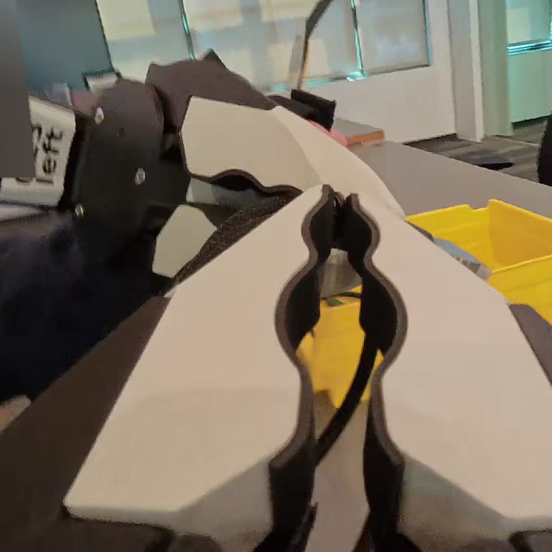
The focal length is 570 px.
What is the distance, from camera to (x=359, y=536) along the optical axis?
374 millimetres

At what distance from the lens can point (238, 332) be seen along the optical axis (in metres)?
0.09

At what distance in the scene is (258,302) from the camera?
0.10 metres

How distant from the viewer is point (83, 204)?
24.4 centimetres

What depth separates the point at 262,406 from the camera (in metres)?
0.08

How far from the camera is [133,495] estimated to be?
0.226 ft

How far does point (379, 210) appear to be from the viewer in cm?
11.7

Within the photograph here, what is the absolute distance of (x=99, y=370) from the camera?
0.09 m

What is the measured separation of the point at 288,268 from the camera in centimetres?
10.2
